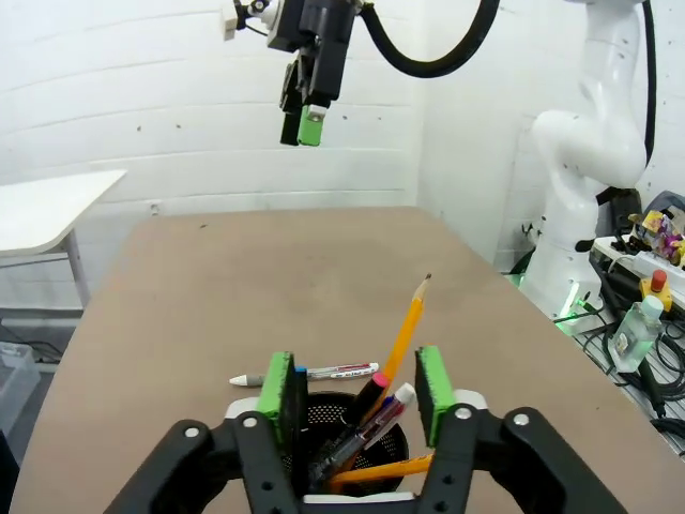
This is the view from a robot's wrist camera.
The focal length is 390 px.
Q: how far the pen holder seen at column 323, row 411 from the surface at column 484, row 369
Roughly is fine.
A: ~22 cm.
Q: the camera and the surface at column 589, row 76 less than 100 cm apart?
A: Yes.
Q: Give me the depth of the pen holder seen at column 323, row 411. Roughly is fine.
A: ~21 cm.
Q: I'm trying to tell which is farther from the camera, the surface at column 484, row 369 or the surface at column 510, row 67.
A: The surface at column 510, row 67.
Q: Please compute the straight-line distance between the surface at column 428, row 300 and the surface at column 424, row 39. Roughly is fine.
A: ~145 cm.
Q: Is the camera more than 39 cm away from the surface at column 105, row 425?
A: No.
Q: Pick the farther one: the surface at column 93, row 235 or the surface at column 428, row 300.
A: The surface at column 93, row 235.
